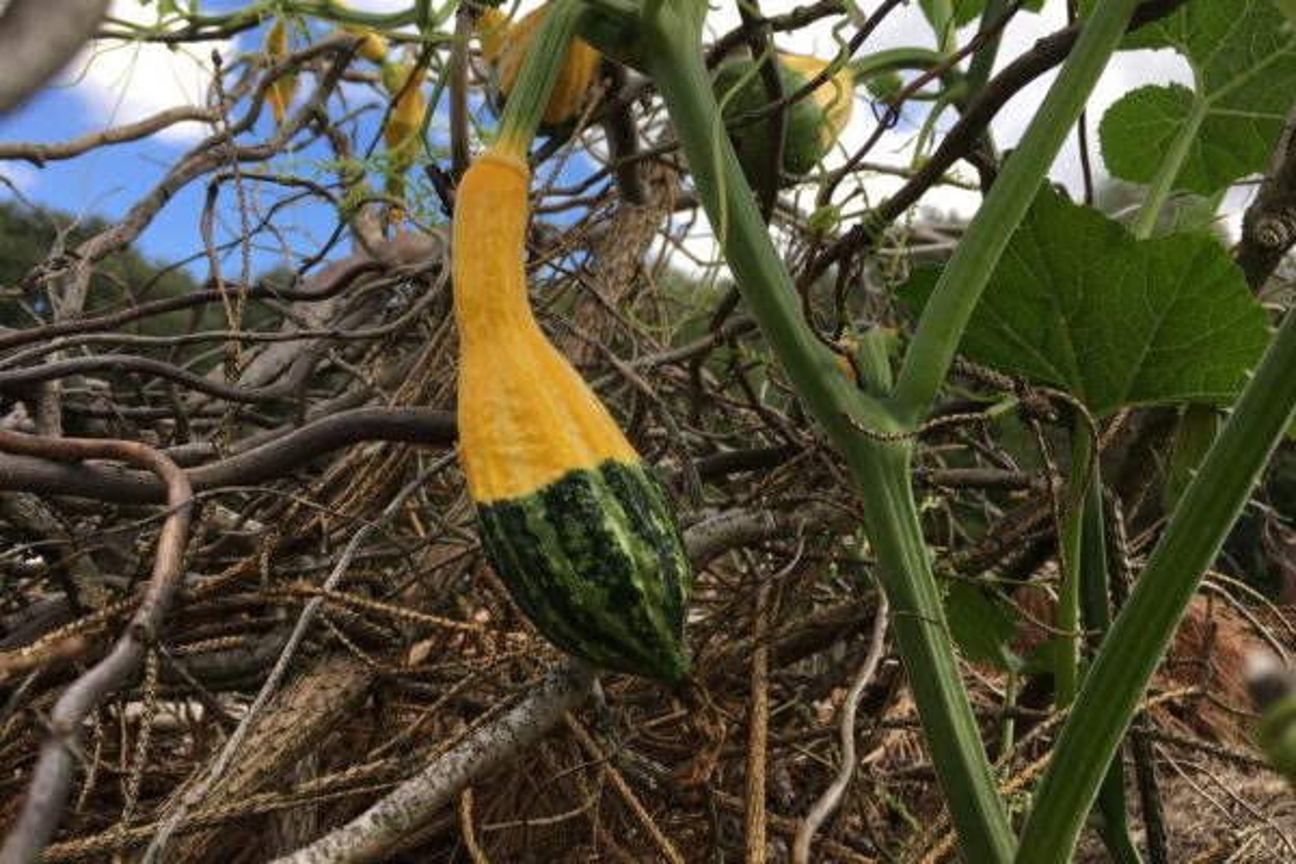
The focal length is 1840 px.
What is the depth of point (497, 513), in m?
0.54
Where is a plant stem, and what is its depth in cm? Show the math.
Pixel: (1072, 571)
Edge pixels: (1063, 707), (1081, 420)
Size in pixels = sqrt((1081 - 1063)**2 + (707 - 420)**2) = 288 px
Real size ~ 10.2 cm
Distance from the camera = focal length * real size / size in pixels = 1840 * 10.2 / 288 = 65.2 cm
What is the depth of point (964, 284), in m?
0.54
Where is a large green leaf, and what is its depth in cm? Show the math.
Pixel: (1113, 309)
Edge pixels: (910, 279), (1269, 335)
Size in pixels = sqrt((1269 - 910)**2 + (335 - 279)**2) = 363 px
Real size ~ 12.0 cm
Distance from the camera = focal length * real size / size in pixels = 1840 * 12.0 / 363 = 60.8 cm
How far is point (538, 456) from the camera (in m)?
0.54
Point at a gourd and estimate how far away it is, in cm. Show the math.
Pixel: (556, 459)
Edge pixels: (461, 182), (629, 670)
Size in pixels = sqrt((629 - 461)**2 + (670 - 182)**2) = 516 px
Real size ~ 15.4 cm
Distance from the camera = focal length * real size / size in pixels = 1840 * 15.4 / 516 = 54.9 cm
